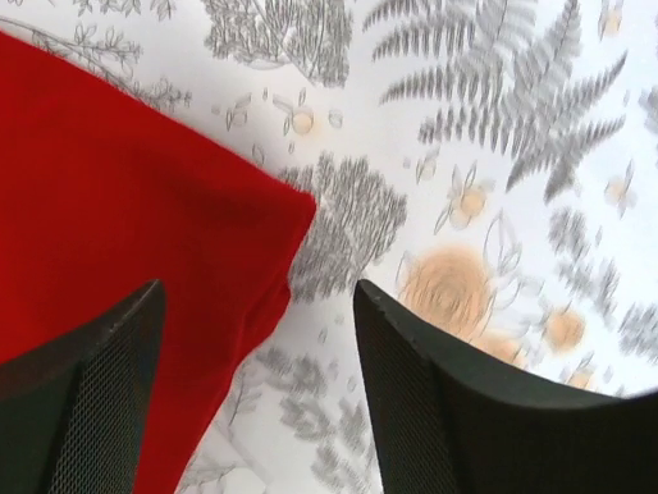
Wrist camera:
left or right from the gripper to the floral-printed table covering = Right
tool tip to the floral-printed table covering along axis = 103 millimeters
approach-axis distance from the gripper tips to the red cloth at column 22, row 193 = 48 millimeters
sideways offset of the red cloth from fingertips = 89 millimeters left
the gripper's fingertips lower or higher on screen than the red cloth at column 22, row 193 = Lower
